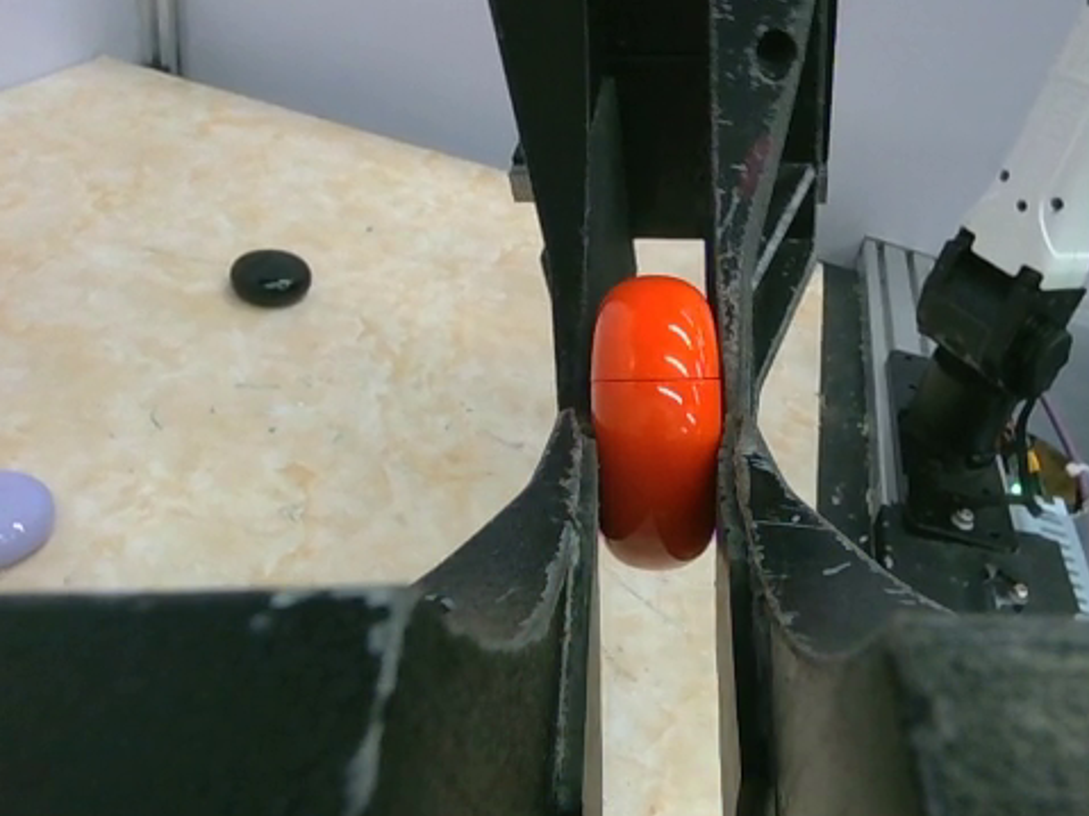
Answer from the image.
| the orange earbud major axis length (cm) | 4.5 |
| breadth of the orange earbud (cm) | 1.9 |
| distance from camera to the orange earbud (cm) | 13.3 |
